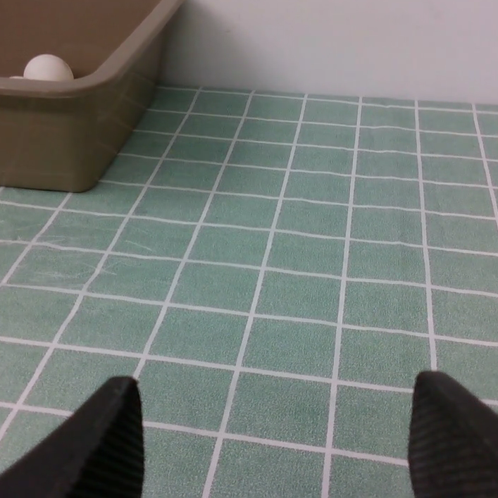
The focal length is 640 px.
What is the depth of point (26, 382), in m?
0.310
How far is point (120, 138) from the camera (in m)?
0.477
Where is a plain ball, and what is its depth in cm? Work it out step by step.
Location: (47, 67)
Edges: (26, 65), (70, 69)
Apparent size = sqrt((70 - 26)^2 + (69 - 65)^2) = 44 px
Physical size ≈ 3.5 cm
Distance from the camera = focal length * physical size / apparent size = 640 * 3.5 / 44 = 50.9 cm
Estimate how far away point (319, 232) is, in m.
0.410
